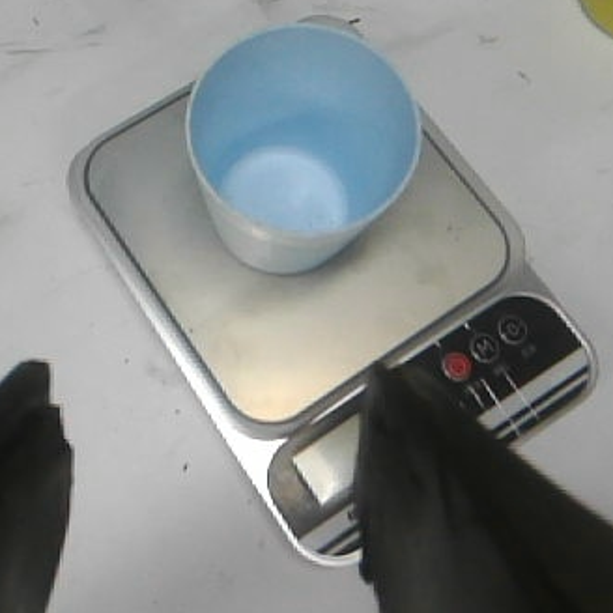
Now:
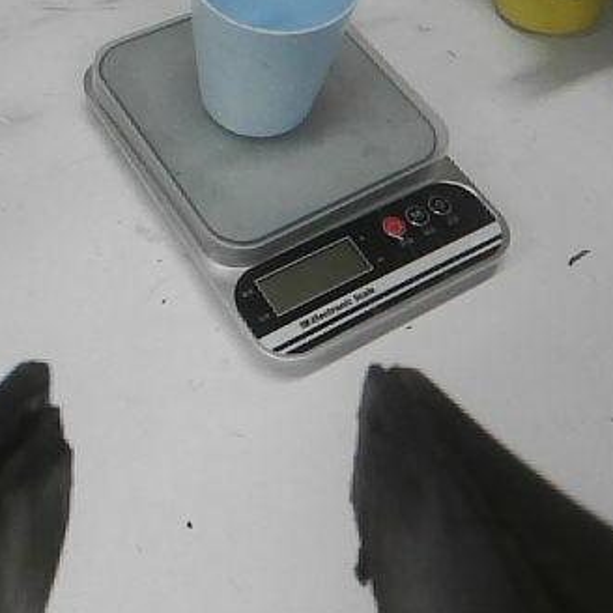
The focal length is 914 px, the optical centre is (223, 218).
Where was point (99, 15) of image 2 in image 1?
[81, 56]
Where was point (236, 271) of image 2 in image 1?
[269, 446]
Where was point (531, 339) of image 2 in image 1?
out of view
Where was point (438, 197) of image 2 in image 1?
[510, 318]
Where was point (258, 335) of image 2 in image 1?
[299, 533]
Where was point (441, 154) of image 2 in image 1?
[516, 264]
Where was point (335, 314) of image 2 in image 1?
hidden
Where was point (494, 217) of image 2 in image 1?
[579, 342]
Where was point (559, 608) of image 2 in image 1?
on the gripper
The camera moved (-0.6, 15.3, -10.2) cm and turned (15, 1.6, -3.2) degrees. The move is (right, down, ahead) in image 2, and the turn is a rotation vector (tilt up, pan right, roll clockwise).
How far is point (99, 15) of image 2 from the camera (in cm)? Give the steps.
Same point in image 1: (81, 56)
Lens distortion: small
Corrected for the turn = (81, 56) rotated by (-15, -1.6, 3.2) degrees = (59, 289)
Disparity in y = 289 − 15 = 274 px
Pixels from centre = 289 − 218 = 71 px
Depth = (focal length × move down − pixels from centre × move ahead) ÷ disparity = (914 × 15.3 − 71 × (-10.2)) ÷ 274 = (13984.2 − (-724.2)) ÷ 274 = 14708.4 ÷ 274 = 53.7 cm
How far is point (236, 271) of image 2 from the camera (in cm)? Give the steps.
Same point in image 1: (269, 446)
Lens distortion: small
Corrected for the turn = (269, 446) rotated by (-15, -1.6, 3.2) degrees = (226, 726)
Disparity in y = 726 − 271 = 455 px
Pixels from centre = 726 − 218 = 508 px
Depth = (focal length × move down − pixels from centre × move ahead) ÷ disparity = (914 × 15.3 − 508 × (-10.2)) ÷ 455 = (13984.2 − (-5181.6)) ÷ 455 = 19165.8 ÷ 455 = 42.1 cm
